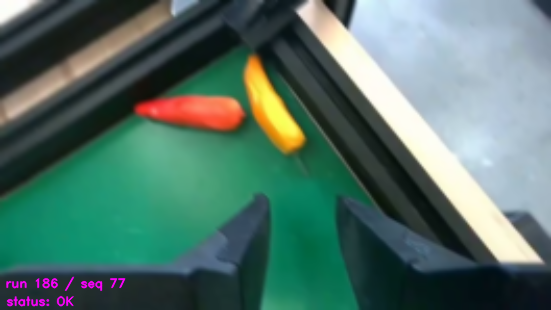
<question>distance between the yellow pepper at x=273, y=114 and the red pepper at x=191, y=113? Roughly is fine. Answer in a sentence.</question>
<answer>The distance is about 4 cm.</answer>
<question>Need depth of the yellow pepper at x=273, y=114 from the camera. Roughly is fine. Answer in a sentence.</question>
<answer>The yellow pepper at x=273, y=114 sits about 13 cm away.</answer>
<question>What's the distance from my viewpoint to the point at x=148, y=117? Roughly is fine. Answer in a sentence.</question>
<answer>The camera is 14 cm from the point at x=148, y=117.</answer>
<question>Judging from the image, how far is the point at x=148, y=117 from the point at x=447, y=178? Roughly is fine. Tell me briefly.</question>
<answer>~15 cm</answer>
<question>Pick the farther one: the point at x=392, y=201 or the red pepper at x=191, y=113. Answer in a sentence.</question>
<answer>The red pepper at x=191, y=113 is the more distant one.</answer>
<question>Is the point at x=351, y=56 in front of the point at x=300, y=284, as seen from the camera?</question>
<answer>nope</answer>
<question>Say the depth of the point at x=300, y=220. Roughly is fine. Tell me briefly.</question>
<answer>Approximately 13 cm.</answer>
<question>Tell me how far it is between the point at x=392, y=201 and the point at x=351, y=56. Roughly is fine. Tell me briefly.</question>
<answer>roughly 8 cm</answer>
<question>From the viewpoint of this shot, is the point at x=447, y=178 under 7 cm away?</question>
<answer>nope</answer>
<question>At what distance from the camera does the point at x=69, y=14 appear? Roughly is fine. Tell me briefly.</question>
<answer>Roughly 14 cm from the viewpoint.</answer>
